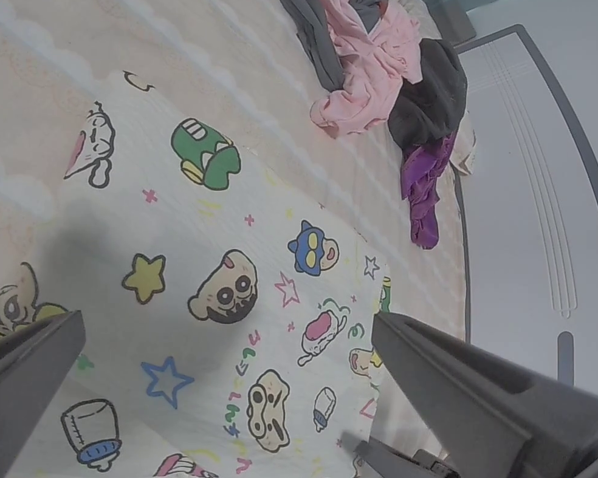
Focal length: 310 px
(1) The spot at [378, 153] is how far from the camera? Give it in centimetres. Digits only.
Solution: 48.7
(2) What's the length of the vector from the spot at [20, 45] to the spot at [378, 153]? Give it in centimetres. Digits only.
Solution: 47.2
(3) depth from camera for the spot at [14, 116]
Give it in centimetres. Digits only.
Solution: 10.2
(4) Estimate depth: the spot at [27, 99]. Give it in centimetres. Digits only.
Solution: 10.7
